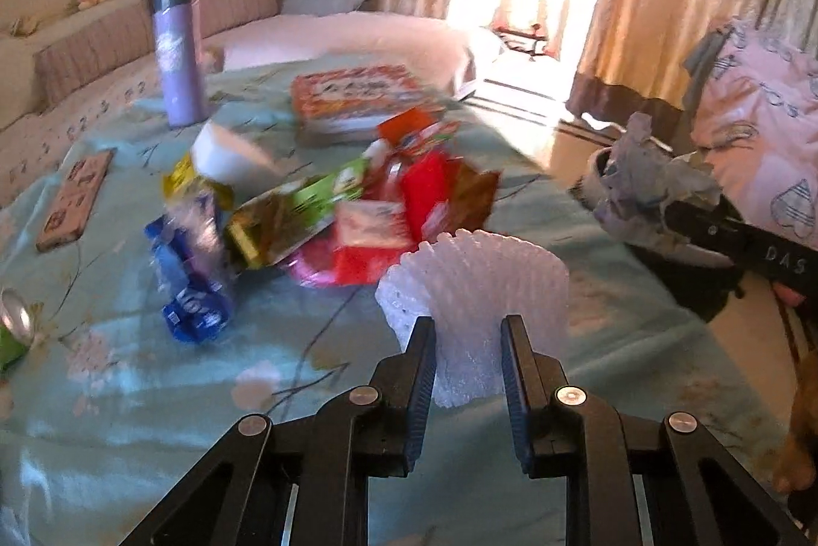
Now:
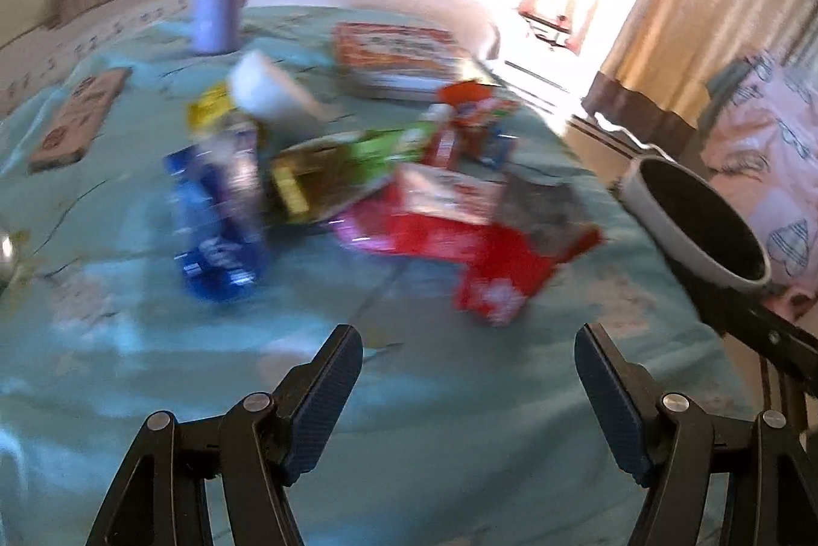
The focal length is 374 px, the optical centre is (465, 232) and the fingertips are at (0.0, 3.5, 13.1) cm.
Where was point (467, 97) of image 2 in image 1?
[409, 128]
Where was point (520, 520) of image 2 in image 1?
[469, 519]
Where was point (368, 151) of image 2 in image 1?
[309, 196]
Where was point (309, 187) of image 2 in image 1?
[259, 236]
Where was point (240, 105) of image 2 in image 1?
[202, 173]
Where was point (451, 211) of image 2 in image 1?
[384, 238]
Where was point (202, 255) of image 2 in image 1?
[179, 305]
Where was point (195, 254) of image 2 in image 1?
[174, 305]
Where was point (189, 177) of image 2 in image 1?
[163, 241]
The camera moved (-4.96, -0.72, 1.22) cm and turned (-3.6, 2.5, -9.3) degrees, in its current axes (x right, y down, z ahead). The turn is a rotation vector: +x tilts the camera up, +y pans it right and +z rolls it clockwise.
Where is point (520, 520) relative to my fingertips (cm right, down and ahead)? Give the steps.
Same point in image 1: (469, 519)
Lens distortion: too large to triangulate
Depth by eye ≈ 12.8 cm
Right of the camera ≈ 2.5 cm
Down from the camera ≈ 12.8 cm
Offset = (right, down, depth) - fingertips = (2.5, 12.8, 12.8) - (0.0, 3.5, 13.1) = (2.5, 9.3, -0.3) cm
Between the fingers? no
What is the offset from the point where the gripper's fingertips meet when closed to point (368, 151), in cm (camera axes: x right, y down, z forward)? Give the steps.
Same point in image 1: (309, 196)
Lens distortion: too large to triangulate
Depth by eye ≈ 21.2 cm
Right of the camera ≈ -5.7 cm
Down from the camera ≈ -4.8 cm
Offset = (right, down, depth) - fingertips = (-5.7, -4.8, 21.2) - (0.0, 3.5, 13.1) = (-5.7, -8.3, 8.1) cm
Between the fingers? no
